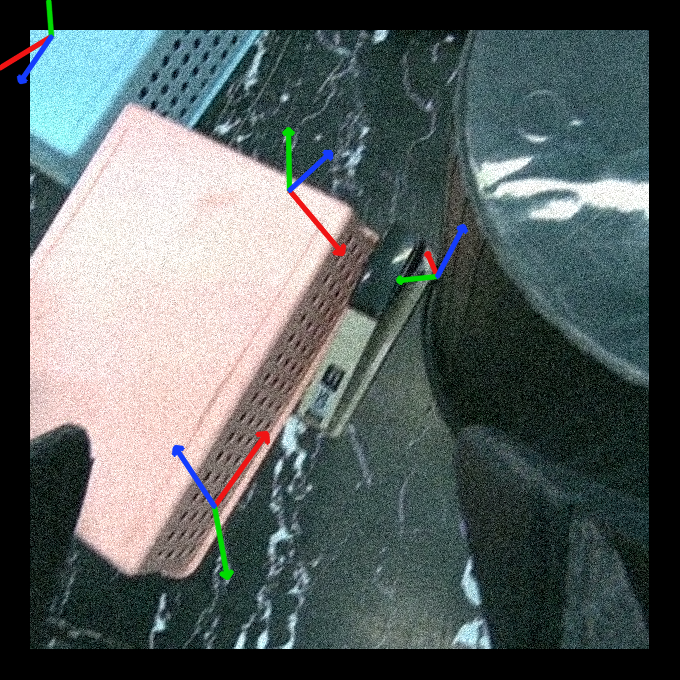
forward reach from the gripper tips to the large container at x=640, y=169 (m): 0.062
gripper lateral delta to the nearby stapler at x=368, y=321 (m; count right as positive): 0.053
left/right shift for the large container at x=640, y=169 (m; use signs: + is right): 0.098
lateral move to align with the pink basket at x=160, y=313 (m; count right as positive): -0.082
